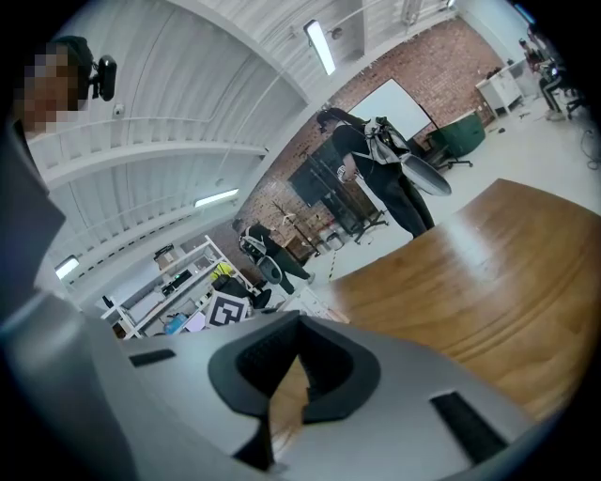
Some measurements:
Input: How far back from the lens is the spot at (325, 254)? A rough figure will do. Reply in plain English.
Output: Around 3.1 metres.
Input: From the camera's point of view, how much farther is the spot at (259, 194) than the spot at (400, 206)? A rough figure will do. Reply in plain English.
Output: By about 2.7 metres.
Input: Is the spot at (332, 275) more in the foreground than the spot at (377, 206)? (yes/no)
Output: Yes
